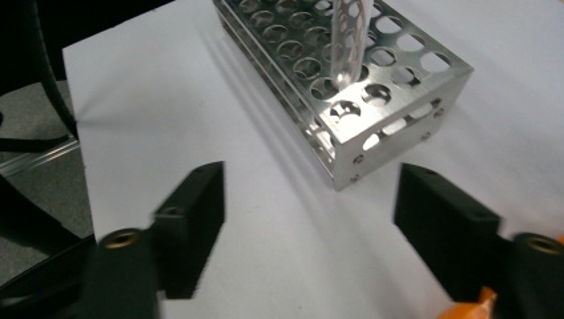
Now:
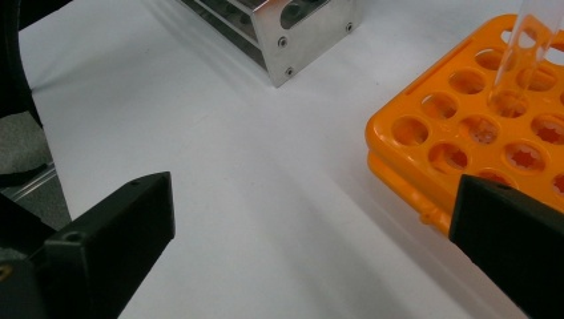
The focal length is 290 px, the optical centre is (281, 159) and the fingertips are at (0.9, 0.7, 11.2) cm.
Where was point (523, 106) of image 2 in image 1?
out of view
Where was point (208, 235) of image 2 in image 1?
out of view
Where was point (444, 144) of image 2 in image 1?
out of view
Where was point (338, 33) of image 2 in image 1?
[413, 143]
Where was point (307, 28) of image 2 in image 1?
[386, 145]
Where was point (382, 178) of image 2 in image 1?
out of view
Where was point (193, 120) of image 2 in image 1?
[242, 207]
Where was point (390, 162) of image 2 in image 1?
out of view
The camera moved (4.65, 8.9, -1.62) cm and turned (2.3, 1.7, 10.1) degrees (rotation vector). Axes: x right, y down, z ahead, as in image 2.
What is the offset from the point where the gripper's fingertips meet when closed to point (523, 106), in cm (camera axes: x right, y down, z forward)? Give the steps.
Match in image 1: out of view, so can't triangulate
Depth by eye ≈ 14.5 cm
Right of the camera = (x - centre x) · depth / focal length = (523 - 281) · 14.5 / 290 = 12.1 cm
Down from the camera = (y - centre y) · depth / focal length = (106 - 159) · 14.5 / 290 = -2.6 cm
Offset = (right, down, depth) - fingertips = (12.1, -2.6, 14.5) - (0.9, 0.7, 11.2) = (11.2, -3.3, 3.3) cm
Is that point where the fingertips would close? no
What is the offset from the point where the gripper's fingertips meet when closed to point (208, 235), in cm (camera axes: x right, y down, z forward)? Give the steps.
Match in image 1: out of view, so can't triangulate
Depth by eye ≈ 19.9 cm
Right of the camera = (x - centre x) · depth / focal length = (208 - 281) · 19.9 / 290 = -5.0 cm
Down from the camera = (y - centre y) · depth / focal length = (235 - 159) · 19.9 / 290 = 5.2 cm
Offset = (right, down, depth) - fingertips = (-5.0, 5.2, 19.9) - (0.9, 0.7, 11.2) = (-5.9, 4.5, 8.7) cm
Is that point where the fingertips would close? no
